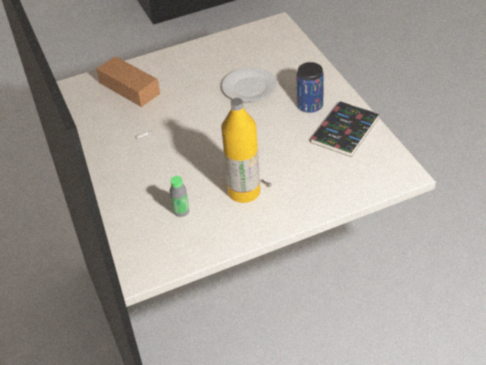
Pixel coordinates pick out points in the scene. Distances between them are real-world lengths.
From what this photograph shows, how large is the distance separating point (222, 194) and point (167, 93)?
47.6 centimetres

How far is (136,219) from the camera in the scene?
2092mm

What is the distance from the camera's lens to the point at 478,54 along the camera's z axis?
13.064 feet

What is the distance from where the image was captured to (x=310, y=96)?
2.296 metres

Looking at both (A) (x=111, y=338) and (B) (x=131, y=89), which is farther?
(A) (x=111, y=338)

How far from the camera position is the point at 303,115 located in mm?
2341

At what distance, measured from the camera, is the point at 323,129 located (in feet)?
7.448

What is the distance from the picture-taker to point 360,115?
230.2cm

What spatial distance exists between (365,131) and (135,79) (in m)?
0.713

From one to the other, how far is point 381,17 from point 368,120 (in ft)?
6.987

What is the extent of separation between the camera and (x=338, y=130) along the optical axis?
2264 millimetres

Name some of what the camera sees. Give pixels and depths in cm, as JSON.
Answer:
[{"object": "bottle", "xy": [241, 153], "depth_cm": 198.2}, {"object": "jar", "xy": [310, 87], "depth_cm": 227.2}]

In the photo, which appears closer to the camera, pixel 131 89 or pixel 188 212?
pixel 188 212

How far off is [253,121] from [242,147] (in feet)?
0.232

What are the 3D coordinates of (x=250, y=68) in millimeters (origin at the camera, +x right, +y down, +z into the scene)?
(23, -355, 2492)

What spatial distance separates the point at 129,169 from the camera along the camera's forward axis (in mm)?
2227

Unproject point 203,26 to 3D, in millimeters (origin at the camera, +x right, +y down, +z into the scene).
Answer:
(-211, -842, 4299)

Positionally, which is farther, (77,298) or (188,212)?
(77,298)
